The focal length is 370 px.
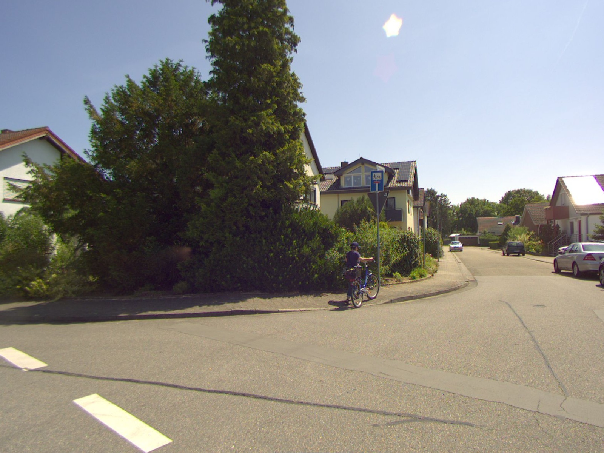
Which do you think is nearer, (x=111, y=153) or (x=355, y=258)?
(x=355, y=258)

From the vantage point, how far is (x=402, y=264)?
15169 millimetres

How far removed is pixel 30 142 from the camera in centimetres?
2353

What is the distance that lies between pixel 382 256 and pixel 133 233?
324 inches

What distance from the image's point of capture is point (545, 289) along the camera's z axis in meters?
10.7

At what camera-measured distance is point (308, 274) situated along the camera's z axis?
10.3m

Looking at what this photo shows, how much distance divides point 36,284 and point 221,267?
16.4 ft

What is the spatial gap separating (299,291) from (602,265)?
34.8 ft

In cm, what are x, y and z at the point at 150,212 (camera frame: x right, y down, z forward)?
(-490, -44, 1227)

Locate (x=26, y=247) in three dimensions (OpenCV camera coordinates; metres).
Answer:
(-7.92, 0.59, 11.00)

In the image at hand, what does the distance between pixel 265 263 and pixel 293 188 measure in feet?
6.90

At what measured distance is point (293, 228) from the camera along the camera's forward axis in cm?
1030

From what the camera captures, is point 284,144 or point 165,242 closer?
point 284,144

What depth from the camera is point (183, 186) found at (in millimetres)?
10522

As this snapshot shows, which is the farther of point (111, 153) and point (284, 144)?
point (111, 153)

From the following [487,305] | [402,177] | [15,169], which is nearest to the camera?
[487,305]

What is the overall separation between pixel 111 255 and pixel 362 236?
23.8ft

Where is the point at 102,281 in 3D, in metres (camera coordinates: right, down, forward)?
(-5.97, 1.59, 11.37)

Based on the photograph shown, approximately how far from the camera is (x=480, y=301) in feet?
29.0

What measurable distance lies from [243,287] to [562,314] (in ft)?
24.0

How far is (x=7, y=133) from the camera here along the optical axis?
2261 cm

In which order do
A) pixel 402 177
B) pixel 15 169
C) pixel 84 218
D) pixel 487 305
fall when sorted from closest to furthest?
pixel 487 305 → pixel 84 218 → pixel 15 169 → pixel 402 177

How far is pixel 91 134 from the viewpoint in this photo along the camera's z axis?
45.3ft
